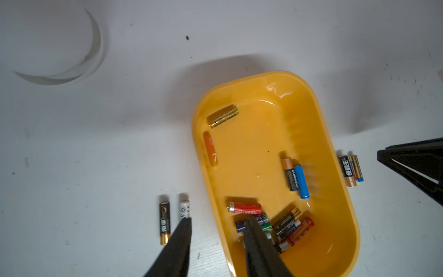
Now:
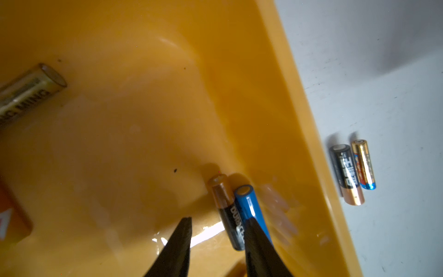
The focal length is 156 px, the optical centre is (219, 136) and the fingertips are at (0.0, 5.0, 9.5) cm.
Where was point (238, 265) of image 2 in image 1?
[290, 204]
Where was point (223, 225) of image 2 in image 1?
[285, 177]
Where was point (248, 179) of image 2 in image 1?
[299, 161]
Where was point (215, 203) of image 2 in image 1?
[283, 167]
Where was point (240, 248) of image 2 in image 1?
[293, 190]
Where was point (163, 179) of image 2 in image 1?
[263, 154]
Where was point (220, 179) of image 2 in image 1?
[286, 157]
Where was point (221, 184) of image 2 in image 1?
[287, 159]
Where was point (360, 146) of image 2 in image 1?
[353, 157]
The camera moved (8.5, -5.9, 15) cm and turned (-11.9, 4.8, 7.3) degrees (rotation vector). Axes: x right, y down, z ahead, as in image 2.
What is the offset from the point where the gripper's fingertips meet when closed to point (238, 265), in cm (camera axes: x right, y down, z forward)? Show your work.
Same point in image 1: (290, 204)
Lens distortion: small
Without the rotation = (290, 204) rotated by (11.9, -4.8, -7.3) degrees = (277, 159)
Disparity in y = 159 - 265 = -106 px
Pixels from centre = 159 - 136 = 23 px
Depth = (focal length * move down - pixels from centre * move ahead) / disparity = (156 * (-5.9) - 23 * 15) / (-106) = (-920.4 - 345) / (-106) = -1265.4 / (-106) = 11.9 cm
Right of the camera ≈ 1.5 cm
Down from the camera ≈ 9.3 cm
Offset = (right, down, depth) - fingertips = (1.5, 9.3, 11.9) - (0.0, 5.0, 9.5) = (1.5, 4.3, 2.4) cm
Would closing now pinch that exact spot? no
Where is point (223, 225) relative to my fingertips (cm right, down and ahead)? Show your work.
Same point in image 1: (285, 177)
Lens distortion: small
Without the rotation = (285, 177) rotated by (11.9, -4.8, -7.3) degrees = (271, 136)
Disparity in y = 136 - 225 = -89 px
Pixels from centre = 136 - 136 = 0 px
Depth = (focal length * move down - pixels from centre * move ahead) / disparity = (156 * (-5.9) - 0 * 15) / (-89) = (-920.4 - 0) / (-89) = -920.4 / (-89) = 10.3 cm
Right of the camera ≈ 0.3 cm
Down from the camera ≈ 5.5 cm
Offset = (right, down, depth) - fingertips = (0.3, 5.5, 10.3) - (0.0, 5.0, 9.5) = (0.3, 0.5, 0.8) cm
Would closing now pinch that exact spot? yes
